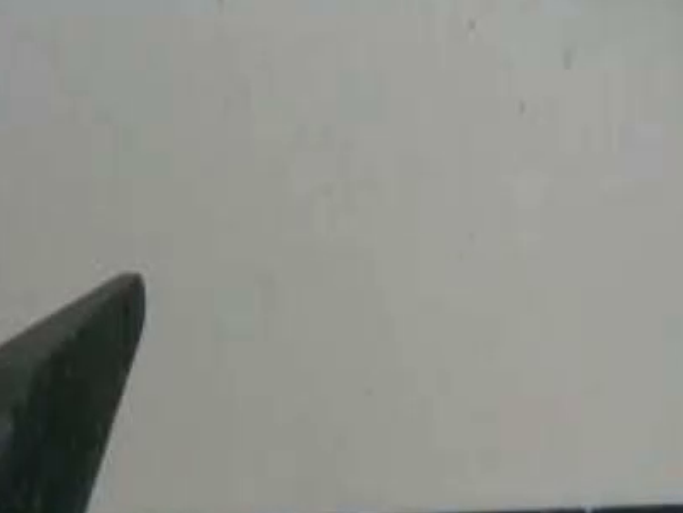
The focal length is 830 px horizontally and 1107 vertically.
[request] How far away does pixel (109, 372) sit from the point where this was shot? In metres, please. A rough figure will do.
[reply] About 0.12 m.
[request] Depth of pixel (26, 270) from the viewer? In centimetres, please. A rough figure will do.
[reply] It's about 53 cm away.
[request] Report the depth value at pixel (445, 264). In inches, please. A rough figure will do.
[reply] About 20 in from the camera.
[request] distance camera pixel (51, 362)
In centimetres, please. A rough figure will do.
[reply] It's roughly 10 cm from the lens.
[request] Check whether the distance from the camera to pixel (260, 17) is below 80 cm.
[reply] Yes
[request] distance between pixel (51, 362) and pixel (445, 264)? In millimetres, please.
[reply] 406 mm
